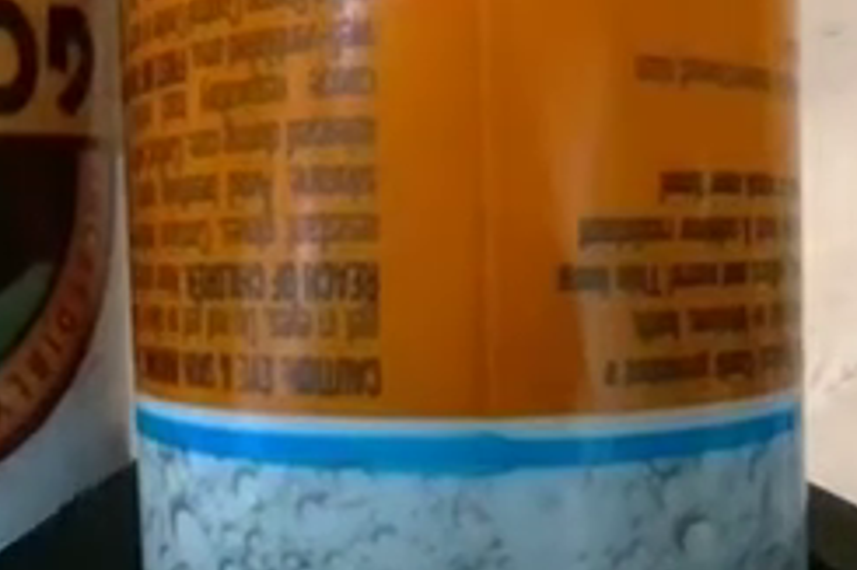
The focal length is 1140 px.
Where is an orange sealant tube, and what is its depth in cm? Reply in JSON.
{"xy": [456, 173], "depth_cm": 6.7}
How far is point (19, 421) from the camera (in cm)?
10.7
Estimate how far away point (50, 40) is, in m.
0.108
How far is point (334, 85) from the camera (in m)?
0.069
